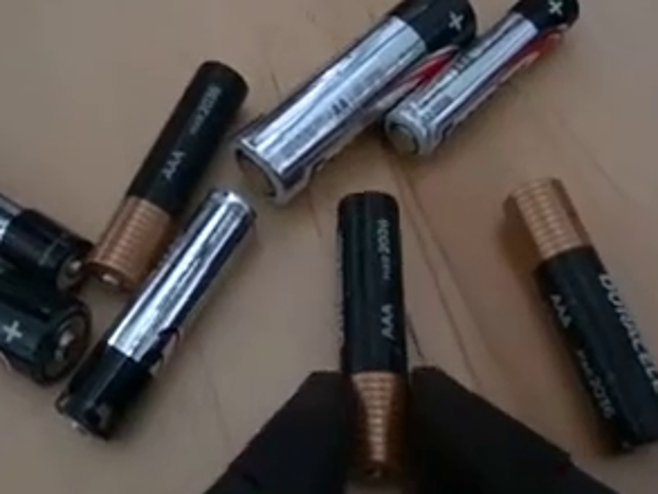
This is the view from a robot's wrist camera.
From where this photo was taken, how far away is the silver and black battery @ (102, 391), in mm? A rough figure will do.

105 mm

